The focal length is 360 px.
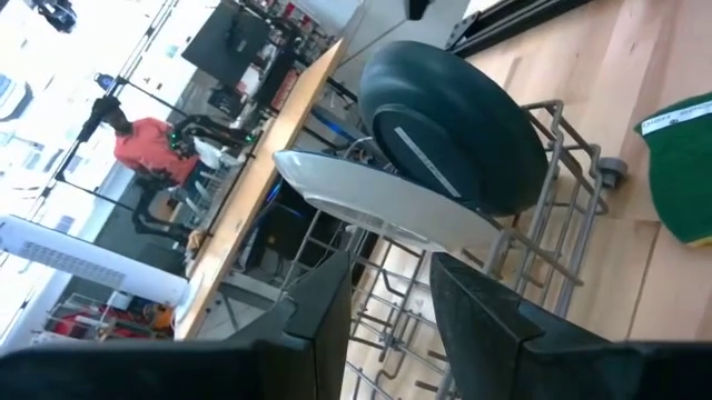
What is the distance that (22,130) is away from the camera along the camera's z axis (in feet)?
10.000

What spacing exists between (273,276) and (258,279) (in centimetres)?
9.5

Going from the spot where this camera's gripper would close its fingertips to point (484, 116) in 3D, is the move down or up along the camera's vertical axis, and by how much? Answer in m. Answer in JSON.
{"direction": "up", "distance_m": 0.073}

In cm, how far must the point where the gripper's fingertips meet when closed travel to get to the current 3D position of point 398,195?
12.4

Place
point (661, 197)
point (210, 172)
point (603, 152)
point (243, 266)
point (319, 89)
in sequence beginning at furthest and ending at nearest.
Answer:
1. point (210, 172)
2. point (243, 266)
3. point (319, 89)
4. point (603, 152)
5. point (661, 197)

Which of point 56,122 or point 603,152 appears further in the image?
point 56,122

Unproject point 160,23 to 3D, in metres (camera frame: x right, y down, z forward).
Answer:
(-1.800, -1.638, 3.236)

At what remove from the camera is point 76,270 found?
173.3 cm

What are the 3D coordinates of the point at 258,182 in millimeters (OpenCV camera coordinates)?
(-543, -116, 1949)

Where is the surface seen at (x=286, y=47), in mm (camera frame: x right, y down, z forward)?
(-549, -1186, 2710)

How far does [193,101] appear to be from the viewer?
11.308 ft

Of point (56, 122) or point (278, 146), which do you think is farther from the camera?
point (56, 122)

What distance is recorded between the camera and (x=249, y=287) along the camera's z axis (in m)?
2.238

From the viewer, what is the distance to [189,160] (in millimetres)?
2837

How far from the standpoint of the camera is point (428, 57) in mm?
228

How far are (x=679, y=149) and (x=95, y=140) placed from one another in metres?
3.411

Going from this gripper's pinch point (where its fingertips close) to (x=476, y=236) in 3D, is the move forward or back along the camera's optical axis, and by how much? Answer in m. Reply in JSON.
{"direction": "forward", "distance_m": 0.141}

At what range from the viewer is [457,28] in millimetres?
648

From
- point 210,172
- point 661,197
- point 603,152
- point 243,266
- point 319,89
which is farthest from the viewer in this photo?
point 210,172

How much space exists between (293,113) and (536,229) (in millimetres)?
2063

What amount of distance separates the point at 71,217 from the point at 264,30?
208.3 cm

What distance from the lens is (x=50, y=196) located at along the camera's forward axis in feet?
8.816

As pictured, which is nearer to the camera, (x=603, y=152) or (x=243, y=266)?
(x=603, y=152)

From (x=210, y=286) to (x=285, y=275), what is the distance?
0.740 metres

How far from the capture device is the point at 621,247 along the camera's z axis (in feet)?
0.886

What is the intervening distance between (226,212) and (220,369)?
2.447 metres

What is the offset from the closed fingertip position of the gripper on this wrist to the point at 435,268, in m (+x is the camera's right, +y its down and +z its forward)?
(0.011, -0.001, -0.008)
